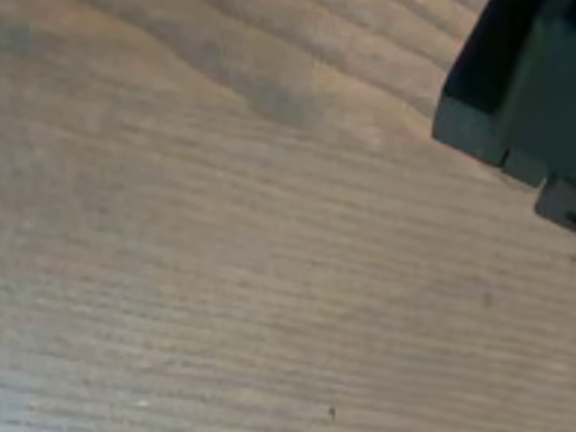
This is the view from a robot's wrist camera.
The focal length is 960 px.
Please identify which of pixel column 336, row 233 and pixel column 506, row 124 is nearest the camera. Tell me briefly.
Pixel column 506, row 124 is in front.
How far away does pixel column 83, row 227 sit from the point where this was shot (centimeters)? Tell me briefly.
24.4 centimeters, roughly.
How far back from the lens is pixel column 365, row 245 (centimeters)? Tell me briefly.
I'd estimate 28.6 centimeters.
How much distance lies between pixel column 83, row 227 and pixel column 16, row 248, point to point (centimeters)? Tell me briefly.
Best guess: 1.8 centimeters.
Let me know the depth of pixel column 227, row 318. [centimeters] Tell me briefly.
The depth is 26.5 centimeters.
